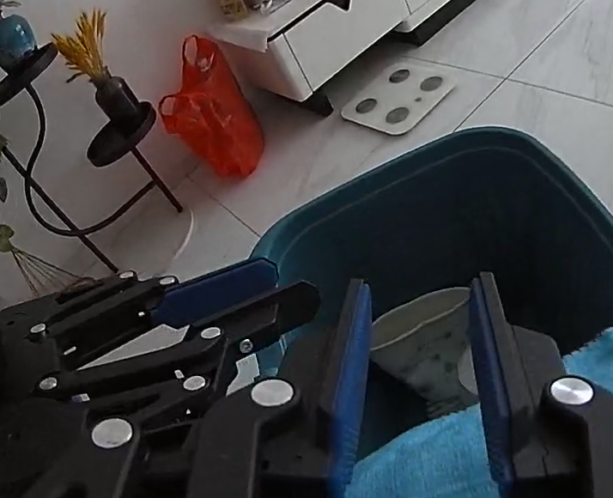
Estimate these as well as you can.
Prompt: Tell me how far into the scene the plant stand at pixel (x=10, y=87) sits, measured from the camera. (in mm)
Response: The distance between the lens and the plant stand at pixel (x=10, y=87) is 1168 millimeters.

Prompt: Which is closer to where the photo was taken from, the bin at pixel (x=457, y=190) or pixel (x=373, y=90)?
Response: In this photo, of the bin at pixel (x=457, y=190) and pixel (x=373, y=90), the one closer to the camera is the bin at pixel (x=457, y=190).

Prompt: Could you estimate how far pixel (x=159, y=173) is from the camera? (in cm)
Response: Pixel (x=159, y=173) has a depth from the camera of 178.1 centimeters.

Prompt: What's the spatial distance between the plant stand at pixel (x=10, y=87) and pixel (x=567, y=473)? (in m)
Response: The plant stand at pixel (x=10, y=87) and pixel (x=567, y=473) are 1.434 meters apart.

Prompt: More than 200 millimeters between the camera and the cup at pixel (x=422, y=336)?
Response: Yes

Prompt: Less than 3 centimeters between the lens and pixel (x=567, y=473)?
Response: No

